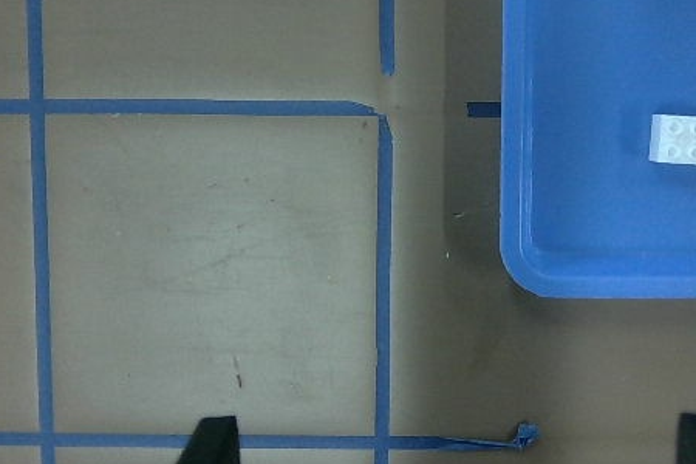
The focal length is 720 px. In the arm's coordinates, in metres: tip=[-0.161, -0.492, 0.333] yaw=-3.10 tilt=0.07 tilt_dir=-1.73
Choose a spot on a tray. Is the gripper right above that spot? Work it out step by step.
Tray: at (685, 0)
Going straight down, the gripper lands at: (421, 224)
Offset right in the picture ~ 0.183 m
Offset up in the picture ~ 0.150 m
Picture right, in the arm's axes = (cos(yaw), sin(yaw)) = (cos(-3.10), sin(-3.10)) = (-0.999, -0.042)
Picture up, in the arm's axes = (-sin(yaw), cos(yaw)) = (0.042, -0.999)
Move = offset right * picture right + offset up * picture up = 0.183 * (-0.999, -0.042) + 0.150 * (0.042, -0.999) = (-0.177, -0.158) m
New position = tip + move = (-0.161, -0.492) + (-0.177, -0.158) = (-0.338, -0.650) m
Distance to move = sqrt((-0.177)**2 + (-0.158)**2) = 0.237 m
Lined up (within 0.02 m)? 0.237 >= 0.02, so no
